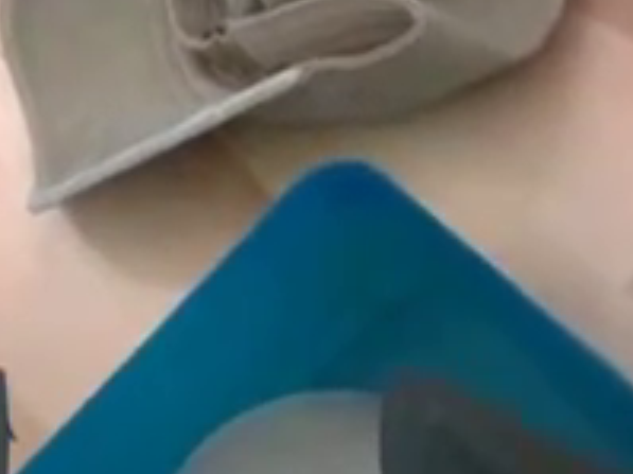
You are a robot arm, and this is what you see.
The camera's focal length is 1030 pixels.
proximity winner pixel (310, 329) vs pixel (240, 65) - pixel (310, 329)
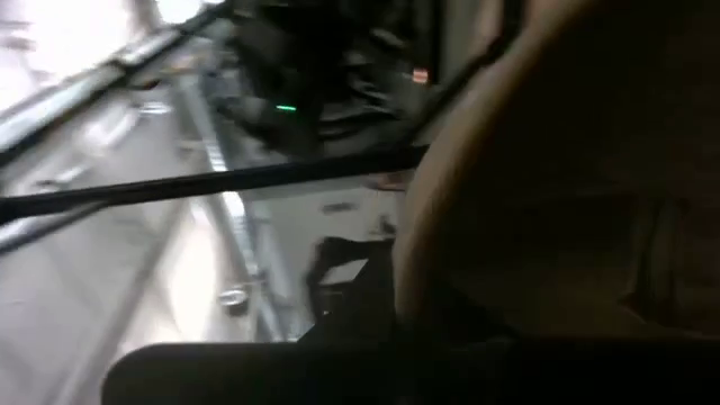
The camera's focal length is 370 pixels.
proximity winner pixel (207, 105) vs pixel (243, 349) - pixel (243, 349)
